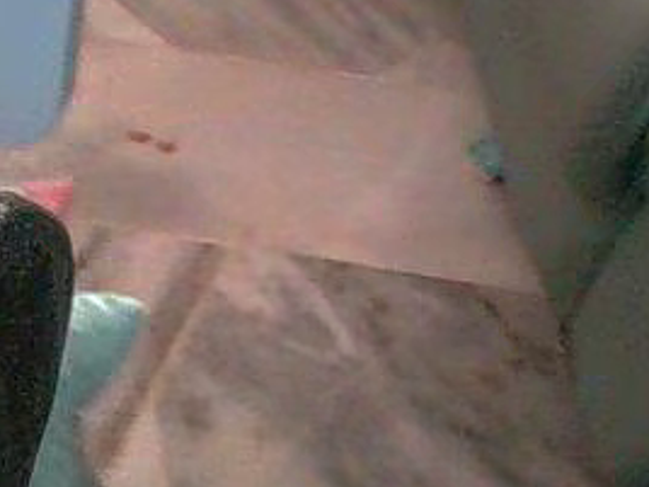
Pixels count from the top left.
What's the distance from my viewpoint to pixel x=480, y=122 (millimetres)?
1291mm
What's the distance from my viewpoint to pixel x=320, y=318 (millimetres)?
1065mm
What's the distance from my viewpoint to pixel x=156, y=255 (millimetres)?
1091mm
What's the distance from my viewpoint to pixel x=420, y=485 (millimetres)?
961mm
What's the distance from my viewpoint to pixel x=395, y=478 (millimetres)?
963mm
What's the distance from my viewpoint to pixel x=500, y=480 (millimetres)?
974mm
